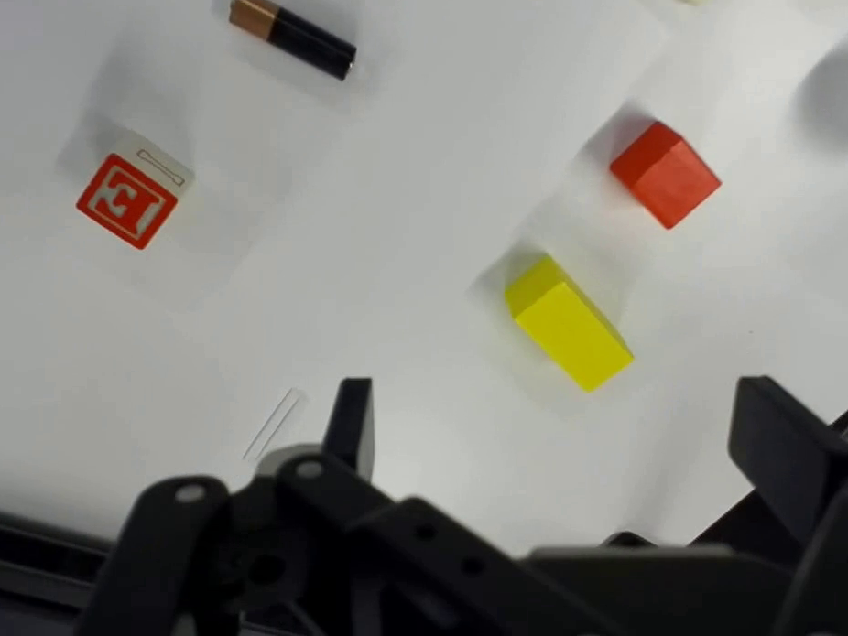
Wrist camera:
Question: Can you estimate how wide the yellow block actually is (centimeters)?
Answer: 3 cm

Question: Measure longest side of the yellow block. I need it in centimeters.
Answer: 7 cm

